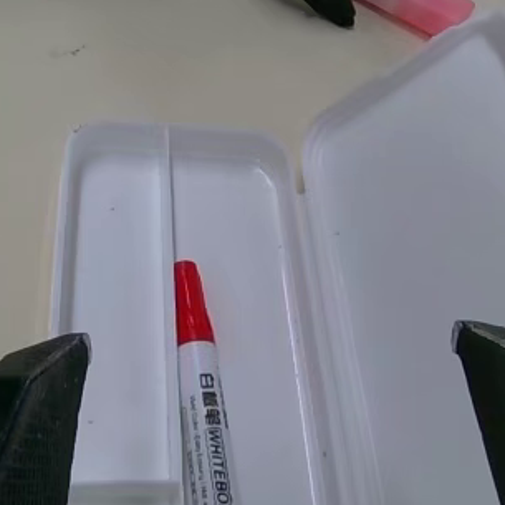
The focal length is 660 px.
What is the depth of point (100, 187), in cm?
24.2
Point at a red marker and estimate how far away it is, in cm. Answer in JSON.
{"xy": [207, 439], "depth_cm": 19.1}
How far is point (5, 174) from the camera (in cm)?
24.1
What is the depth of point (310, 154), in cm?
24.7
